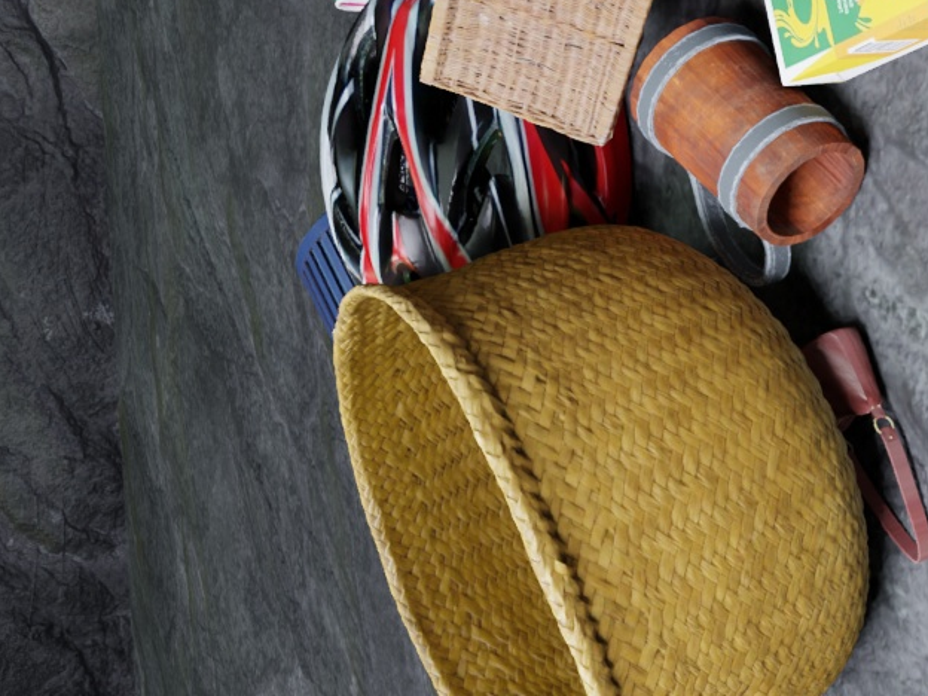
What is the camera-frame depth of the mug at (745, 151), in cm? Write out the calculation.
Opposite edges: (649, 52), (820, 232)
Actual span across the line of sight ≈ 13.4 cm
Apparent span = √((820 − 649)² + (232 − 52)²) = 248 px
Focal length ≈ 1360 px
Depth = focal length × actual span / apparent span = 1360 × 13.4 / 248 = 73.5 cm
